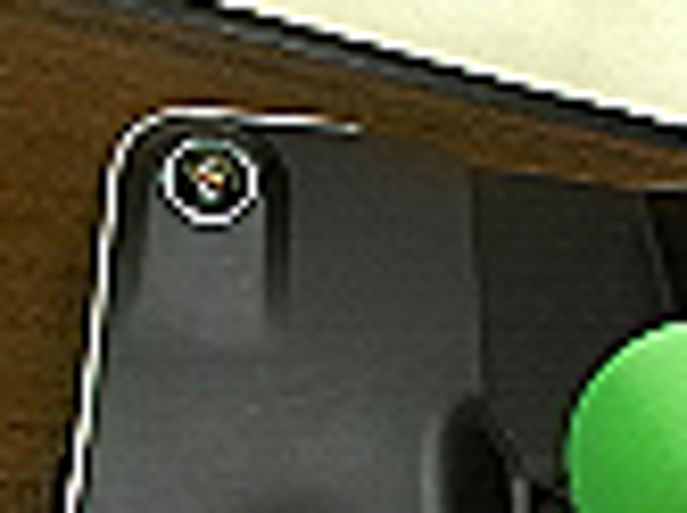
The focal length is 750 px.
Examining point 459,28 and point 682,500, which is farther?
point 459,28

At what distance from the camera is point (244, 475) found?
421mm

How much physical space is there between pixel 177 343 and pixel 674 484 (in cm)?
34.6

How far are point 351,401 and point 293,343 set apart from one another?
4.8 cm

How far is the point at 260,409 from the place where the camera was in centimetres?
43.5

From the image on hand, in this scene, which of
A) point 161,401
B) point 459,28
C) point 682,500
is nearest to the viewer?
point 682,500

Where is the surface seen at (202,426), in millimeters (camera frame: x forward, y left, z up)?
(428, 75, -93)

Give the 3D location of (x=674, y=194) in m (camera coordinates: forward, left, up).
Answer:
(0.588, -0.273, 0.052)

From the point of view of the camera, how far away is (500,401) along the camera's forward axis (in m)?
0.489

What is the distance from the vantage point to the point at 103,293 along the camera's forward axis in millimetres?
443

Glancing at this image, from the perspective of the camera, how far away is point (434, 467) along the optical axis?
43.4cm

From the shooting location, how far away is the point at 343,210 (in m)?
0.489

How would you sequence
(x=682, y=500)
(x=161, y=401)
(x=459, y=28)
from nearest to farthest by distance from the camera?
(x=682, y=500), (x=161, y=401), (x=459, y=28)

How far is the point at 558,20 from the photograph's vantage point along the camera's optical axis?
0.890 meters

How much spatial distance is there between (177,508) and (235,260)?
14.1 centimetres

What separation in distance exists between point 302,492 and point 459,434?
96 millimetres

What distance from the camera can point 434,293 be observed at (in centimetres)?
47.9

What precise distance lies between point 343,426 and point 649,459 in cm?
31.1

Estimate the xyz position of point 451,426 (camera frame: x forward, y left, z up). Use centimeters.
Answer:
(44.5, -6.5, -10.2)

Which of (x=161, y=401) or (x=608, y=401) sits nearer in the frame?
(x=608, y=401)

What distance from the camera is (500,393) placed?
0.492 meters

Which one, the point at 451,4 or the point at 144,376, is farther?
the point at 451,4

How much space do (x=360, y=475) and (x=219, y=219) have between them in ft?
0.565
